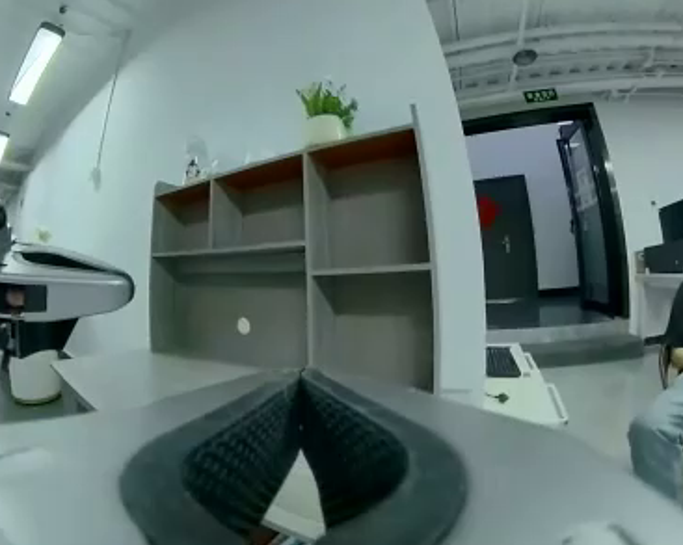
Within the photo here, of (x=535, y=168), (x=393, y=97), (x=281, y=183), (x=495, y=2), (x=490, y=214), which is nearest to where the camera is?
(x=393, y=97)

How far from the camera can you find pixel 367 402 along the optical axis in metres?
0.092

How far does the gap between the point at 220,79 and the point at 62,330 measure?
110.9 centimetres

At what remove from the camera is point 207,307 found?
2.882ft

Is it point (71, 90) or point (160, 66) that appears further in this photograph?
point (71, 90)

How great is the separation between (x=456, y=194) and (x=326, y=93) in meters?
0.376

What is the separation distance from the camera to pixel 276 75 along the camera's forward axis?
776 mm

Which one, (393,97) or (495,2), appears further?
(495,2)

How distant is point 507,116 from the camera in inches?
106.99

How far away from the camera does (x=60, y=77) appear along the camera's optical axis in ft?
4.816

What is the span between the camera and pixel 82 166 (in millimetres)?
1418

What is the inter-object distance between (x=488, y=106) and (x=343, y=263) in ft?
10.144

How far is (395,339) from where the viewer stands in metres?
0.655

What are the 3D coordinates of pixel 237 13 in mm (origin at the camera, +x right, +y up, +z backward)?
(-425, 1113, -857)

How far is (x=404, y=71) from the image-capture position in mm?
630

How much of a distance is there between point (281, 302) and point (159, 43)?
1.675 m

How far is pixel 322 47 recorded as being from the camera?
713 millimetres

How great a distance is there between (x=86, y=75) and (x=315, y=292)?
3.076m

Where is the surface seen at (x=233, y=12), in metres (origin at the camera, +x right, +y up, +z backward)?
(-0.451, 1.144, -0.867)

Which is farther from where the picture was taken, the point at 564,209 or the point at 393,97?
the point at 564,209

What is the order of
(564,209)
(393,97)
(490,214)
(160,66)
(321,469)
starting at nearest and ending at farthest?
(321,469)
(393,97)
(160,66)
(564,209)
(490,214)

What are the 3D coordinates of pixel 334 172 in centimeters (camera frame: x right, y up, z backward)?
(-1.6, 26.0, -70.3)

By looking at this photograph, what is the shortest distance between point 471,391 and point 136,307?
1.280m
